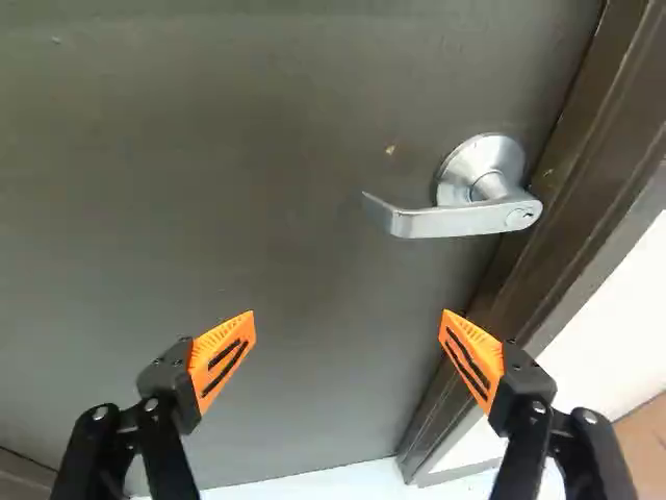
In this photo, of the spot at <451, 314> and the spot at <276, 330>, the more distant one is the spot at <276, 330>.
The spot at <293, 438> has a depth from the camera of 24.0 inches.
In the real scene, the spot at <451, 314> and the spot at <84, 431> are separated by 7.6 inches, point to point.
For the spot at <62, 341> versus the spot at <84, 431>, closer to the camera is the spot at <84, 431>.
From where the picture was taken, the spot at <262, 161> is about 8.4 inches away.
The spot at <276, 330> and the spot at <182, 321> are 4.7 inches apart.
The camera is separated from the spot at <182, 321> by 12.5 inches.
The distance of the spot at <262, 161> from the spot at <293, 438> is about 25.9 inches.
